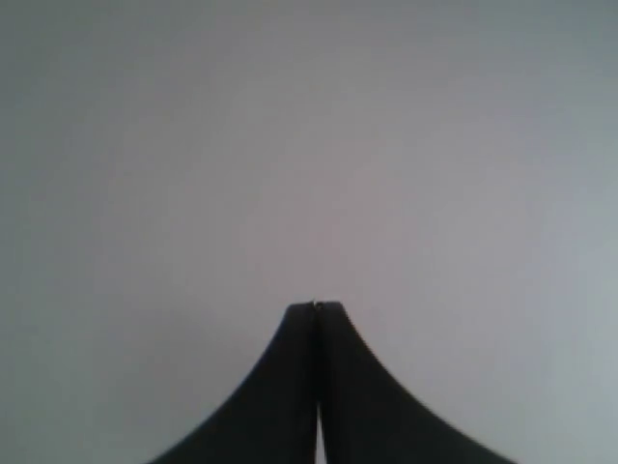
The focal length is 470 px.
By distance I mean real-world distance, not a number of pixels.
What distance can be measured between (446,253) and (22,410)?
0.400 m

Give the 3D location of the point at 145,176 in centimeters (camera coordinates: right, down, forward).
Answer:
(-15.2, -3.2, 44.8)

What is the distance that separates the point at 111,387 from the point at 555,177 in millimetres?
435

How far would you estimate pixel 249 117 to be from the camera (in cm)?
45.2

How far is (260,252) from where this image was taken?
0.431 metres

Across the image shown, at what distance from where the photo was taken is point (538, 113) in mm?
440

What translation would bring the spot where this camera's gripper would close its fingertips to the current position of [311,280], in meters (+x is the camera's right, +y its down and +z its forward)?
(0.002, 0.031, 0.305)

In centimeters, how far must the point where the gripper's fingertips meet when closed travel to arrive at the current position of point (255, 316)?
31.3

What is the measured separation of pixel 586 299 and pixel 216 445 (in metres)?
0.434

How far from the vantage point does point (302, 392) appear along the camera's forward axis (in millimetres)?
80

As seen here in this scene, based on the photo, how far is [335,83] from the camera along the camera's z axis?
17.83 inches

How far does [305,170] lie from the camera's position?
1.448ft

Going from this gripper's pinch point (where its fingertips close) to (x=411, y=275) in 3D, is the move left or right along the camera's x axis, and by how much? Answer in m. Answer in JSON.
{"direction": "right", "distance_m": 0.091}

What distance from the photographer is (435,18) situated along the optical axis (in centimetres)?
45.9

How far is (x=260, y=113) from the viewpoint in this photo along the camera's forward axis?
0.452 meters

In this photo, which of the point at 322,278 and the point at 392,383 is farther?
the point at 322,278

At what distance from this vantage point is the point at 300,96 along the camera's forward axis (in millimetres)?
453

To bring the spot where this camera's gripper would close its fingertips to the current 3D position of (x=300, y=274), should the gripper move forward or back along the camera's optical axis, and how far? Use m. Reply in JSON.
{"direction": "forward", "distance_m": 0.307}

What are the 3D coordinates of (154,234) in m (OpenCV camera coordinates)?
(-0.141, 0.022, 0.439)

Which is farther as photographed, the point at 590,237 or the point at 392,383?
the point at 590,237

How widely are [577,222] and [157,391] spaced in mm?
397

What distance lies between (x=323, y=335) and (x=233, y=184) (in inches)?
14.05

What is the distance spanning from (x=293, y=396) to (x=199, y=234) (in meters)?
0.373

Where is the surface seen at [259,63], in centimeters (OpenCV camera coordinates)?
(-4.6, -14.2, 45.9)
